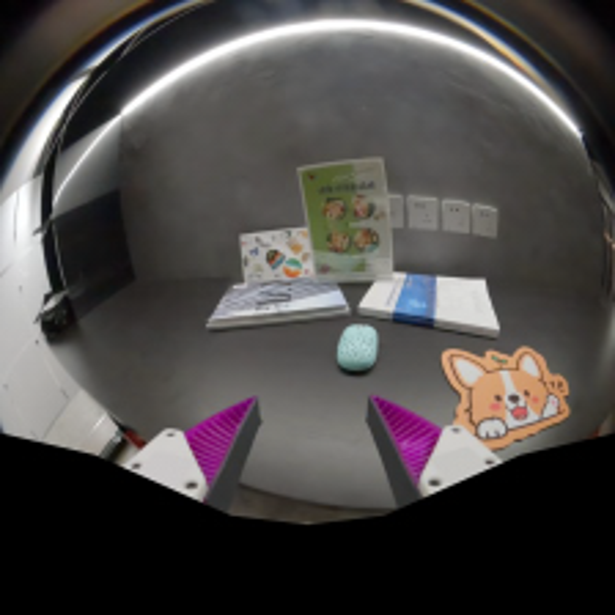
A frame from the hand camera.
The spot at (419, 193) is 24.6 cm above the counter.
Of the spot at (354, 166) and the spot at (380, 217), the spot at (380, 217) is lower.
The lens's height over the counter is 24.0 cm.
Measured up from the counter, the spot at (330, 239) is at 12.8 cm.
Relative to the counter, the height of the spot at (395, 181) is 27.7 cm.
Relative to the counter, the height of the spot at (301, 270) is 3.3 cm.
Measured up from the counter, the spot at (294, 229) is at 14.9 cm.
